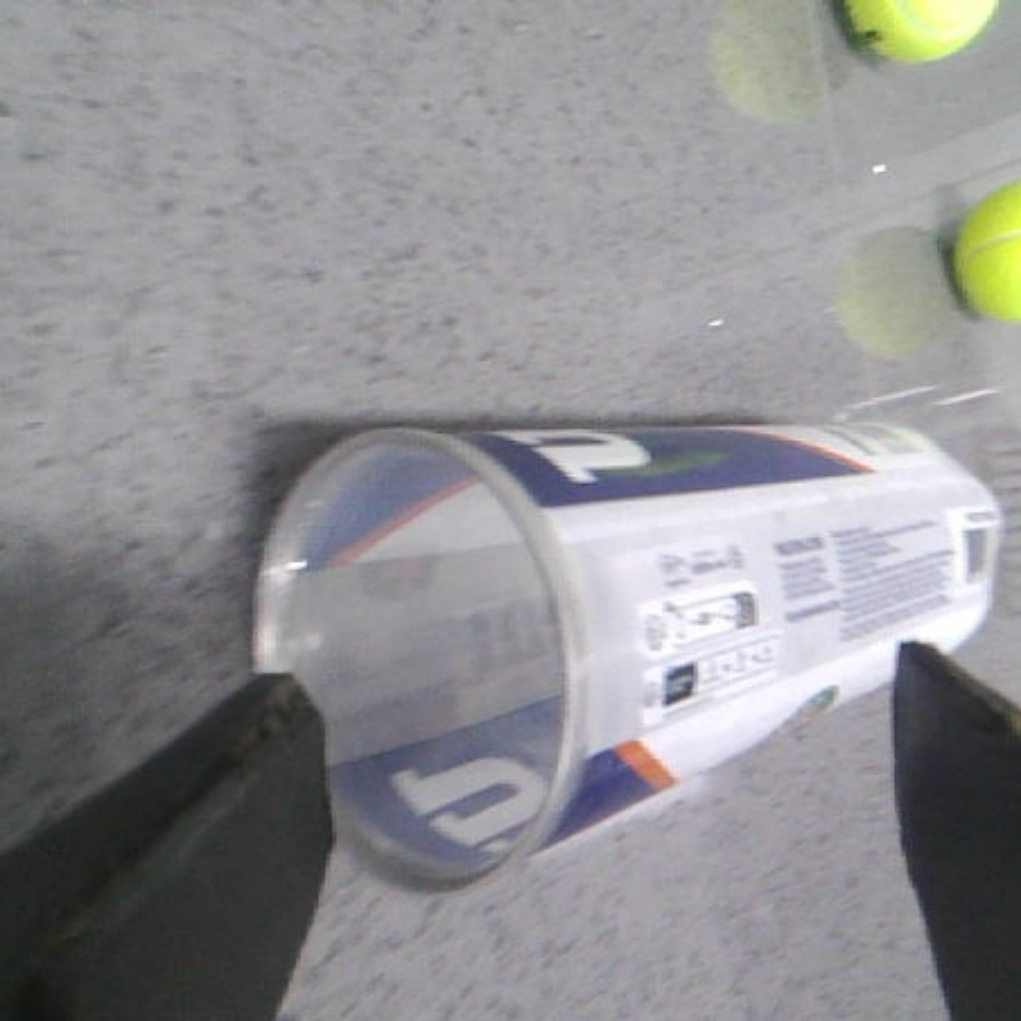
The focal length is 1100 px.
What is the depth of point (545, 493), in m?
0.168
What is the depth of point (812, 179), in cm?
40.8
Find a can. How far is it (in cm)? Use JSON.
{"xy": [649, 597], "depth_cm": 17.4}
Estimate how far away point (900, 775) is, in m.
0.116
